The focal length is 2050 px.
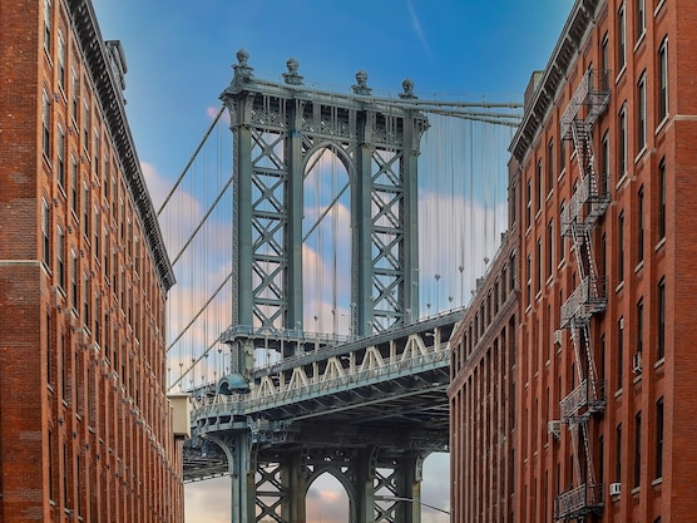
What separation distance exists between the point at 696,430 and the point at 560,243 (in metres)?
22.4

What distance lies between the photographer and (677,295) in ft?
176

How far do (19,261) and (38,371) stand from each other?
10.3 ft

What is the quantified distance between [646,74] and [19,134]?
17.8 metres

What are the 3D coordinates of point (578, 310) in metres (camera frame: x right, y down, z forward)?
(7.40, 1.57, 66.02)

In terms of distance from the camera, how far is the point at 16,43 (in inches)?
2289

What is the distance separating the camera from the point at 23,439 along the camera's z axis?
185 feet

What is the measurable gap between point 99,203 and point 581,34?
800 inches

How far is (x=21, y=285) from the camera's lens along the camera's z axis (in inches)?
2257

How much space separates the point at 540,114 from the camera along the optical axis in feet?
261

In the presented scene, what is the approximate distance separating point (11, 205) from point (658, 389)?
1862 centimetres

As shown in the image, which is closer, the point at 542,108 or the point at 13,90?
the point at 13,90

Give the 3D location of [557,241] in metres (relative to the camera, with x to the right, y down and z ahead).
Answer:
(7.66, -0.74, 75.27)

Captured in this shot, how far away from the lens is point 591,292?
64517 mm

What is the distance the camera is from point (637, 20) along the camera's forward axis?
6026 cm

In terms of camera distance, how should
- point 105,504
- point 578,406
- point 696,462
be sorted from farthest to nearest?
1. point 105,504
2. point 578,406
3. point 696,462

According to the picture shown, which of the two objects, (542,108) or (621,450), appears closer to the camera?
(621,450)

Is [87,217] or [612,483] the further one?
[87,217]

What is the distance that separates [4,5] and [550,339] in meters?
27.7

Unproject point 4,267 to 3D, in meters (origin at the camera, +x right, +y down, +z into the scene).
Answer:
(-9.57, 0.17, 57.18)

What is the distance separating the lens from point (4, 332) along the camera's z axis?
57.0 metres

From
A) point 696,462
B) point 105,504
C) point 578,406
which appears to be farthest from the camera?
point 105,504

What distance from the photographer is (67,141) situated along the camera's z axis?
65.7 m
